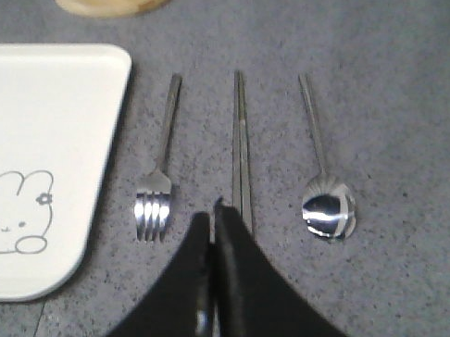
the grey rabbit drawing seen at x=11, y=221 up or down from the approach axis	down
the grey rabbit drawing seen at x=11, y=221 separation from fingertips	25 cm
